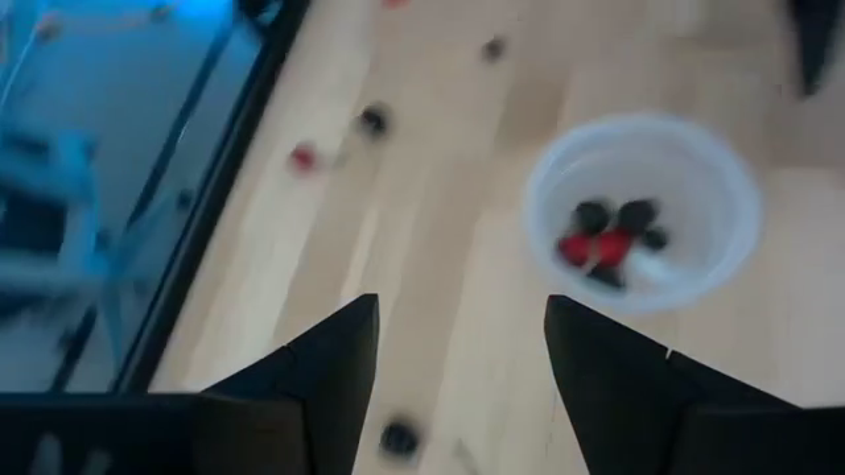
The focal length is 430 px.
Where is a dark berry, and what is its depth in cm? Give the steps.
Pixel: (605, 275)
Edges: (594, 269), (623, 282)
Size in the image = √((623 − 594)² + (282 − 269)²) = 32 px
Physical size ≈ 2.0 cm
Distance from the camera = focal length × physical size / size in the image = 430 × 2.0 / 32 = 26.9 cm
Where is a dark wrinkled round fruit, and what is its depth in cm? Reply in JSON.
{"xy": [594, 211], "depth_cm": 28.2}
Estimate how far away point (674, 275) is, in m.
0.272
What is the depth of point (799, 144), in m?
0.281
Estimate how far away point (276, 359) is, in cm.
7.1
